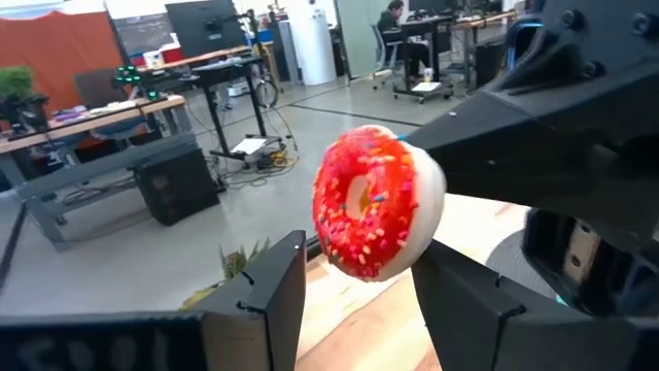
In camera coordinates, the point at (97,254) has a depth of 235 centimetres.
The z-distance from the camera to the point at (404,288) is 44 centimetres.
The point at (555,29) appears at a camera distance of 11 centimetres.
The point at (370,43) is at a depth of 493 centimetres.
